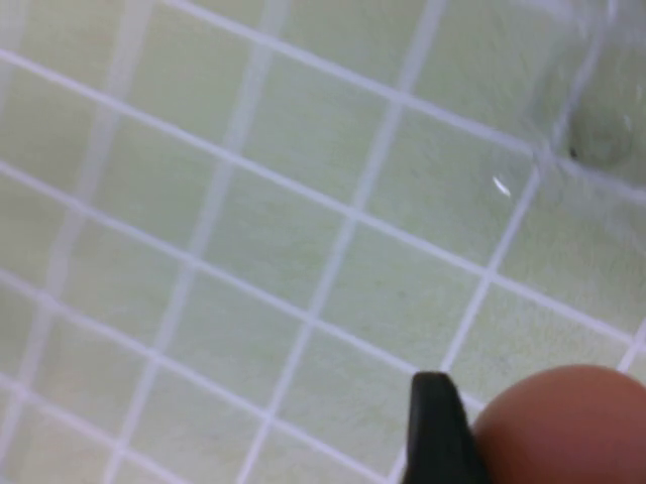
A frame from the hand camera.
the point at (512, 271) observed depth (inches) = 8.2
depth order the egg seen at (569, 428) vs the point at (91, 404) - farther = point at (91, 404)
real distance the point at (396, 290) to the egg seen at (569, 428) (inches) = 4.4
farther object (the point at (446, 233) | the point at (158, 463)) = point at (158, 463)
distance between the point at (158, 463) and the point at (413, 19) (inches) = 7.5
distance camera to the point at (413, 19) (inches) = 8.2
